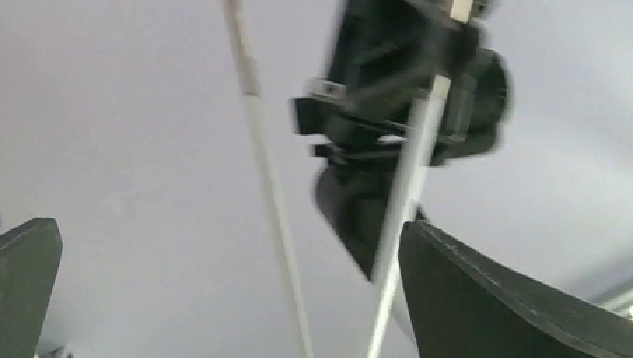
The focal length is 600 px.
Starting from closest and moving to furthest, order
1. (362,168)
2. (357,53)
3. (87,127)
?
(357,53)
(362,168)
(87,127)

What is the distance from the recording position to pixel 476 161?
0.823 m

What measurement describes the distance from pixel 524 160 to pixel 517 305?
2.551 ft

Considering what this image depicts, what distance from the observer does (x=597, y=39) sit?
2.602 feet

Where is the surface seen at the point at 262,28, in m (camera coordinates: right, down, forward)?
(-0.067, -0.183, 0.723)

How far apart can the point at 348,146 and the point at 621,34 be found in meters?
0.552

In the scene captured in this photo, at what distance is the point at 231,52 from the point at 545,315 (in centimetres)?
66.8

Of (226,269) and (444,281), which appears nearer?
(444,281)

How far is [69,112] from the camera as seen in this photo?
2.296ft

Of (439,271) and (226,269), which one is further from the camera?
(226,269)

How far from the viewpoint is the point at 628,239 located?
91.2cm

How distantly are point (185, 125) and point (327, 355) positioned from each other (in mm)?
383

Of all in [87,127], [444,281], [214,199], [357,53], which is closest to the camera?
[444,281]

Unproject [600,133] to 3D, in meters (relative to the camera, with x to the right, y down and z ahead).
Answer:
(0.369, -0.061, 0.842)

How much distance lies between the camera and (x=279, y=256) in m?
0.796

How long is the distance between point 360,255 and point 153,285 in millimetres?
453

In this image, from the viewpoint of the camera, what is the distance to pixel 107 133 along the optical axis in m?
0.716

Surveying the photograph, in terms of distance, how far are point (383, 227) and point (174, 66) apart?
42.2 centimetres

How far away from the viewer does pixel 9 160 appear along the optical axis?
0.699 metres

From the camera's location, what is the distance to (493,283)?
0.351 feet

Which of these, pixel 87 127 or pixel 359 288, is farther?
pixel 359 288

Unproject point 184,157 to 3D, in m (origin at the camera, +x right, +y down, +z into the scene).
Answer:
(-0.168, -0.027, 0.744)

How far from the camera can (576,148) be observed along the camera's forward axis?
84.4cm
